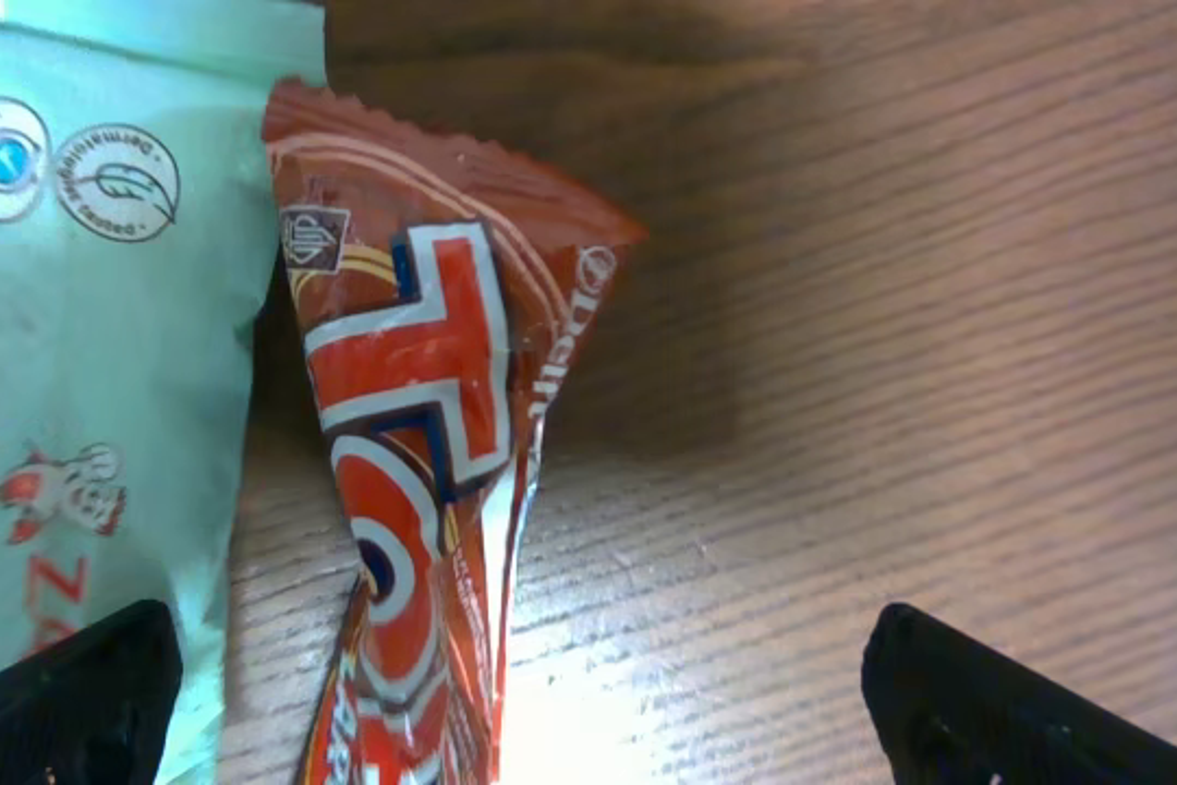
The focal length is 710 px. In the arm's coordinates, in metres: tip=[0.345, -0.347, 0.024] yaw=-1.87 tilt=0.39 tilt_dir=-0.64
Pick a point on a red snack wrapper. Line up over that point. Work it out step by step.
Red snack wrapper: at (450, 243)
Spot straight below the gripper: (485, 569)
Error right in the image: about -0.008 m
Error up in the image: about 0.052 m
Image right, in the arm's axes = (cos(yaw), sin(yaw)) = (cos(-1.87), sin(-1.87)) = (-0.295, -0.956)
Image up, in the arm's axes = (-sin(yaw), cos(yaw)) = (0.956, -0.295)
Move = error right * image right + error up * image up = -0.008 * (-0.295, -0.956) + 0.052 * (0.956, -0.295) = (0.052, -0.008) m
Goal = tip + move = (0.345, -0.347) + (0.052, -0.008) = (0.397, -0.355) m
Distance to move = sqrt(0.052^2 + (-0.008)^2) = 0.053 m
Lined up already (within 0.02 m)? 0.053 >= 0.02, so no
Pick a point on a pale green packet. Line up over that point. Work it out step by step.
Pale green packet: at (46, 225)
Spot straight below the gripper: (485, 569)
Error right in the image: about -0.058 m
Error up in the image: about 0.054 m
Image right, in the arm's axes = (cos(yaw), sin(yaw)) = (cos(-1.87), sin(-1.87)) = (-0.295, -0.956)
Image up, in the arm's axes = (-sin(yaw), cos(yaw)) = (0.956, -0.295)
Move = error right * image right + error up * image up = -0.058 * (-0.295, -0.956) + 0.054 * (0.956, -0.295) = (0.069, 0.040) m
Goal = tip + move = (0.345, -0.347) + (0.069, 0.040) = (0.414, -0.307) m
Distance to move = sqrt(0.069^2 + 0.040^2) = 0.080 m
Lined up already (within 0.02 m)? 0.080 >= 0.02, so no
